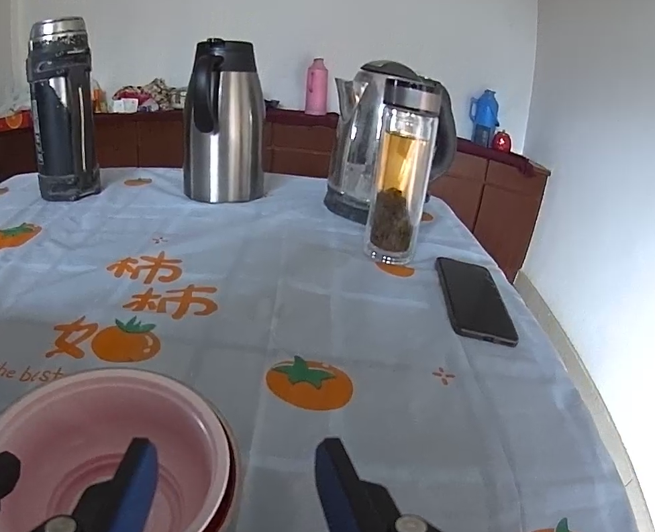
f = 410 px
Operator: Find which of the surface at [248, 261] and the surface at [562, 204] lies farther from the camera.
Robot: the surface at [562, 204]
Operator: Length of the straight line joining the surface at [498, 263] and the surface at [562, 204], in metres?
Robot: 0.62 metres
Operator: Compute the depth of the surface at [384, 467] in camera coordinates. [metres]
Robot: 0.23 metres
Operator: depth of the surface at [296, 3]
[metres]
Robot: 2.21 metres
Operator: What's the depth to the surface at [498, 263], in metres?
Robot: 2.50 metres
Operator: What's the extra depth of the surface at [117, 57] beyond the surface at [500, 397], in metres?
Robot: 2.00 metres
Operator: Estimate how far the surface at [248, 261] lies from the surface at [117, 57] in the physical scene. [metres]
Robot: 2.70 metres
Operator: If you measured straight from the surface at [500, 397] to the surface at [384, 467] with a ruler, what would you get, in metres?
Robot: 0.14 metres
